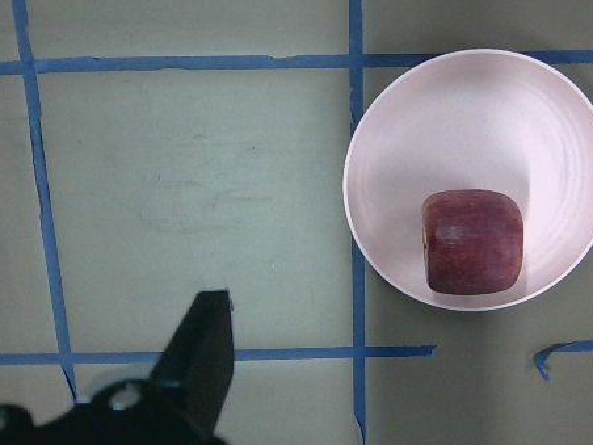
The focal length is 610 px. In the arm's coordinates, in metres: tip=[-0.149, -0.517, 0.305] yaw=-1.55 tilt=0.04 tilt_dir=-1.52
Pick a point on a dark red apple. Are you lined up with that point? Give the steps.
Dark red apple: pixel (471, 226)
Going straight down, the gripper lands at: (377, 126)
Gap right in the image ≈ 0.059 m
Gap up in the image ≈ -0.058 m
Image right, in the arm's axes = (cos(yaw), sin(yaw)) = (cos(-1.55), sin(-1.55)) = (0.021, -1.000)
Image up, in the arm's axes = (-sin(yaw), cos(yaw)) = (1.000, 0.021)
Move = gap right × image right + gap up × image up = 0.059 × (0.021, -1.000) + (-0.058) × (1.000, 0.021) = (-0.057, -0.060) m
Goal = tip + move = (-0.149, -0.517) + (-0.057, -0.060) = (-0.206, -0.577) m
Distance to move = √((-0.057)² + (-0.060)²) = 0.083 m
Lined up (within 0.02 m)? 0.083 ≥ 0.02, so no
